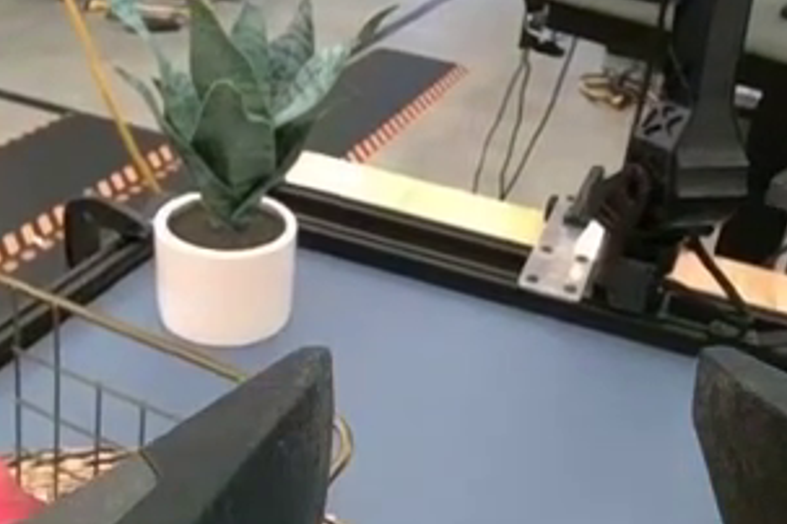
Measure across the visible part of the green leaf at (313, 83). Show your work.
Real size ~ 6.1 cm
Edge pixels: (277, 120), (346, 50)
Apparent size = sqrt((346 - 277)**2 + (120 - 50)**2) = 98 px
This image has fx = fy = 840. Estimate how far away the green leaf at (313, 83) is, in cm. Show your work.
Depth = focal length * real size / apparent size = 840 * 6.1 / 98 = 52.3 cm
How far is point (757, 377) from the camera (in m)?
0.092
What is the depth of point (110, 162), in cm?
278.5
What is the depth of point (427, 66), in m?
3.884
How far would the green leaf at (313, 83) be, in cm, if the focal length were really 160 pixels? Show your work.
Depth = focal length * real size / apparent size = 160 * 6.1 / 98 = 10.0 cm
